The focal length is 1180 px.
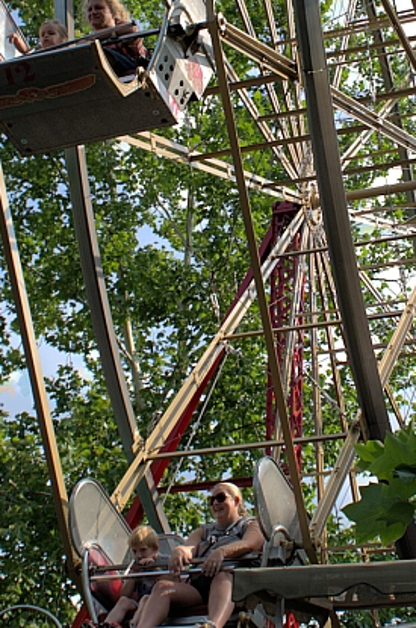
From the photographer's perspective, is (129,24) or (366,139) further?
(366,139)

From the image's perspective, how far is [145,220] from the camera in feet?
62.6

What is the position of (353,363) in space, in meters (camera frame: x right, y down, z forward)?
(1.01, 0.34, 8.23)

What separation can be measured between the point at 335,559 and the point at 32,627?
438 cm

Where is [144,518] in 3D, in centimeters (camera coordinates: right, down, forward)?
(-54, 176, 1056)

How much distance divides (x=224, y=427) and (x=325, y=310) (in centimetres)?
430

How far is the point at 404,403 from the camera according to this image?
21.3 meters

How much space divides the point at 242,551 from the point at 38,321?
37.8 feet

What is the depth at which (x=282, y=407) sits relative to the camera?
7.65 metres

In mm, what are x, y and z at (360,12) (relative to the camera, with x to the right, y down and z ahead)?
(2139, -4226, 16246)

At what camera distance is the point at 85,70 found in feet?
24.3

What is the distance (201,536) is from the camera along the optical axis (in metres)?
7.46

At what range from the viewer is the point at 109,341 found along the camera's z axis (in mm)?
9179

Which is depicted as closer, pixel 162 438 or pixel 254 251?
pixel 254 251

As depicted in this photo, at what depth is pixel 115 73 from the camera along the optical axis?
7.66 m

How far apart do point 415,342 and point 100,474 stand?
465 cm

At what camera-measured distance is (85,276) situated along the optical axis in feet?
30.7

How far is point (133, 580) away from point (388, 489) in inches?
168

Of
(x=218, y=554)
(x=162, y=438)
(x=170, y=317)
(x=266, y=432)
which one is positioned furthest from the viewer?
(x=170, y=317)

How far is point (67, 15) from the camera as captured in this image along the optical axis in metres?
9.57

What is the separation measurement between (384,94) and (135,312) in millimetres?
8426

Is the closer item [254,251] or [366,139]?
[254,251]

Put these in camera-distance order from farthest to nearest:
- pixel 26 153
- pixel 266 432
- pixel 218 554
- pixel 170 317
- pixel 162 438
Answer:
pixel 170 317
pixel 266 432
pixel 162 438
pixel 26 153
pixel 218 554
